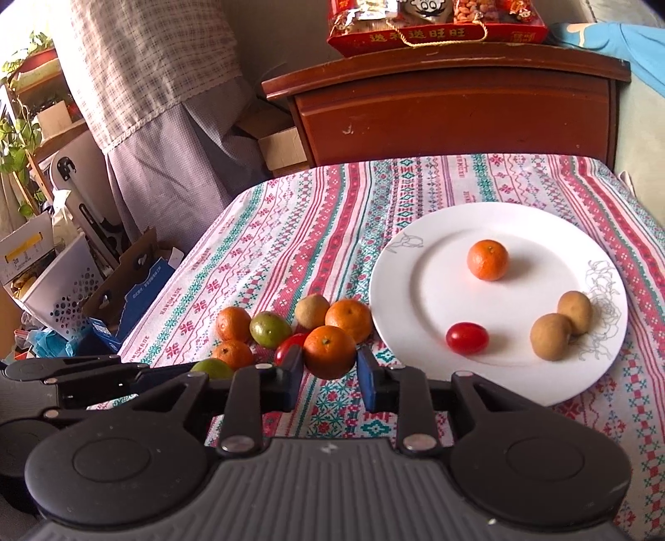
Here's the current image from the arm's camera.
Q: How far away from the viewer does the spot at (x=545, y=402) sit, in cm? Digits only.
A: 12.8
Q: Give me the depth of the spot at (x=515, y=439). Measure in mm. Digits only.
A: 51
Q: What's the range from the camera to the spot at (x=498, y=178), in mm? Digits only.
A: 313
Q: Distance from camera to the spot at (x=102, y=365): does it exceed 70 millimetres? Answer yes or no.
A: yes
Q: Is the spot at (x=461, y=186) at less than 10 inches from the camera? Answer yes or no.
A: no
